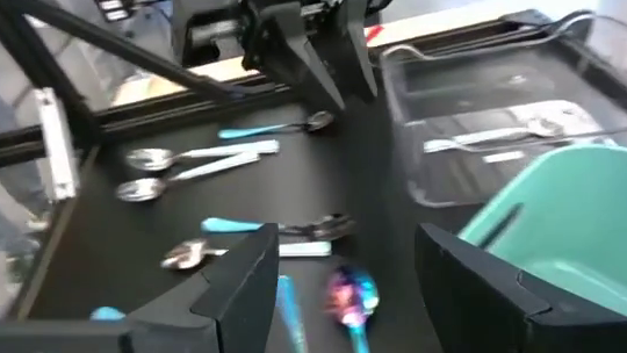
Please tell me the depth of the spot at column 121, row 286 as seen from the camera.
approx. 39.4 centimetres

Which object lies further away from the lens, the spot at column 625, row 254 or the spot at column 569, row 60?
the spot at column 569, row 60

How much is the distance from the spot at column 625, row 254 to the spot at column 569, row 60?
approx. 34.5 centimetres

